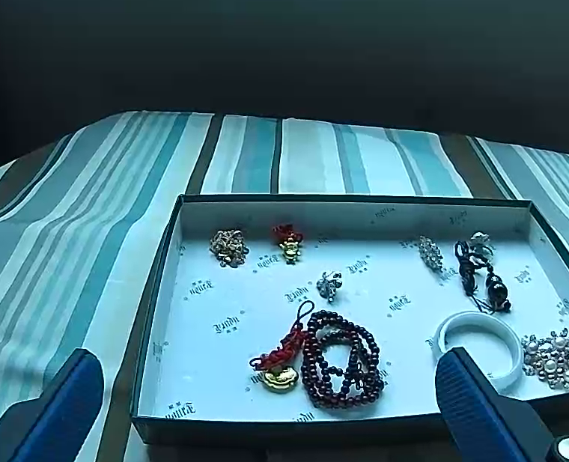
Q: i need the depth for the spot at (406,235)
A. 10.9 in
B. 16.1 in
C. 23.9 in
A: B. 16.1 in
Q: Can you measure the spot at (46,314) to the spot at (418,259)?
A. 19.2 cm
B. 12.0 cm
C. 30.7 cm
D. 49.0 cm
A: C. 30.7 cm
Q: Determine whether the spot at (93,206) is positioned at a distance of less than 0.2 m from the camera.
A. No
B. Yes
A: A. No
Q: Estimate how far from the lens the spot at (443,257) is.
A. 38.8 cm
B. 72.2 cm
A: A. 38.8 cm
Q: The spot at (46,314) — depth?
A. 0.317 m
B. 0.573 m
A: A. 0.317 m
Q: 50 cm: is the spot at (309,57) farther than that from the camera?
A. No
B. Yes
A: B. Yes
